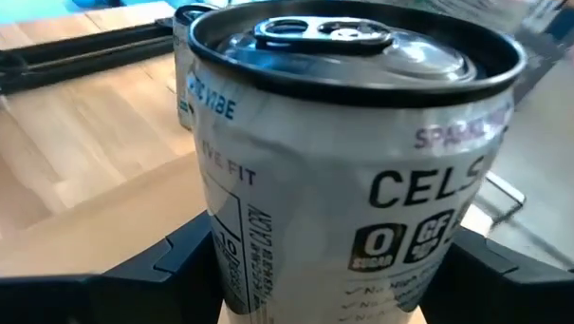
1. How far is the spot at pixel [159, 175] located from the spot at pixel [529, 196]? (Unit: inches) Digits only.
89.0
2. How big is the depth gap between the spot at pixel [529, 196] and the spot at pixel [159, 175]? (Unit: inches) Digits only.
63.8
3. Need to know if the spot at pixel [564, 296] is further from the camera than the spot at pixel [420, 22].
No
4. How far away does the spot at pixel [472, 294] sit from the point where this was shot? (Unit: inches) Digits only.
2.6
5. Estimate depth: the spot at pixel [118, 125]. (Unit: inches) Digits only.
16.1
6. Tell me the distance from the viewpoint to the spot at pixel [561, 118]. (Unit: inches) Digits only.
100.4
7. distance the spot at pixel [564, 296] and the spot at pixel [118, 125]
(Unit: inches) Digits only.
17.9
